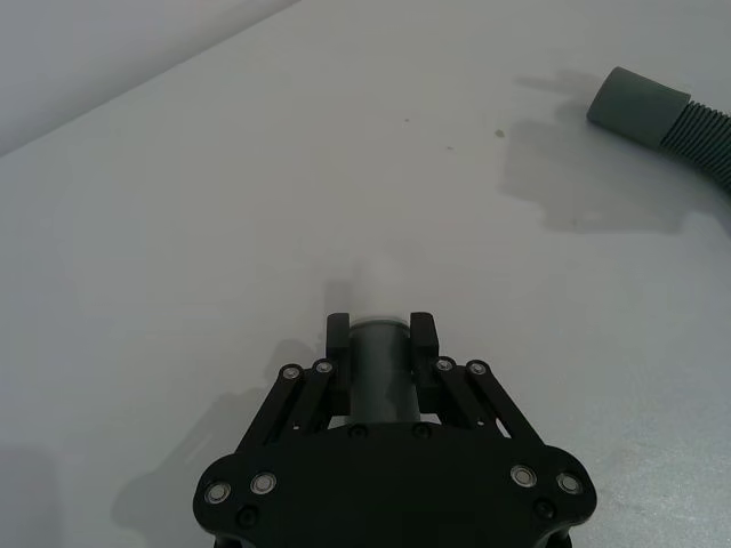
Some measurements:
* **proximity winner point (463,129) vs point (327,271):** point (327,271)
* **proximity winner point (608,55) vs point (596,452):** point (596,452)
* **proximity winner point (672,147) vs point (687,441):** point (687,441)
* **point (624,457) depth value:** 16.3 centimetres
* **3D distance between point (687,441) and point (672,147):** 16.3 centimetres
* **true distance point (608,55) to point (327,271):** 25.7 centimetres
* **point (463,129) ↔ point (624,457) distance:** 17.3 centimetres
